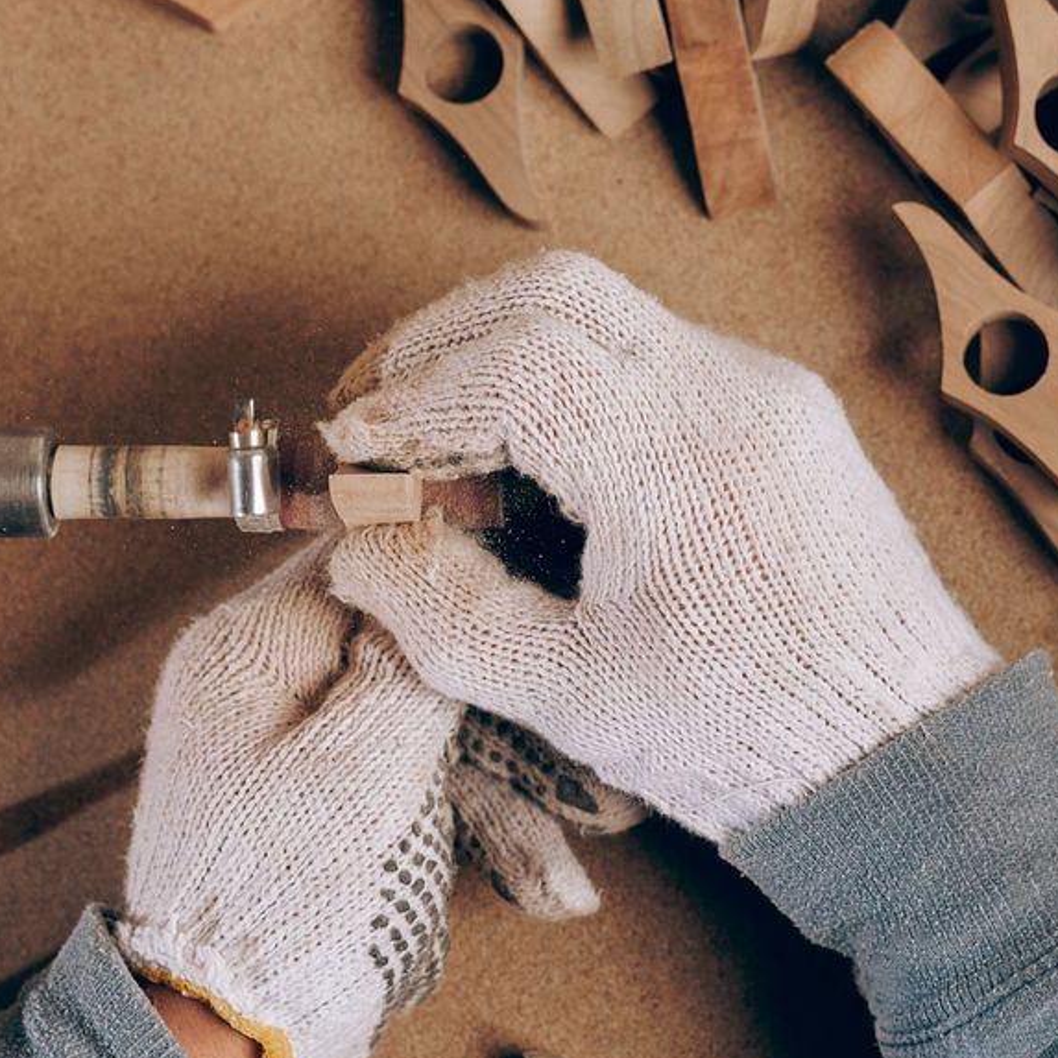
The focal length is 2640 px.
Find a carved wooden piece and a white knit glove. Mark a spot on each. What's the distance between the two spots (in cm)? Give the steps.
Carved wooden piece: pixel (708, 36), depth ≈ 64.1 cm
White knit glove: pixel (678, 547), depth ≈ 57.3 cm
Offset across the image ≈ 12.4 cm
Depth offset = 64.1 - 57.3 = 6.8 cm
Total distance = √(offset across the image² + depth offset²) = √(12.4² + 6.8²) = 14.1 cm
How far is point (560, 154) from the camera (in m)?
0.656
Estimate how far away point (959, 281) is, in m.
0.632
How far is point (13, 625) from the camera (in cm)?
63.9
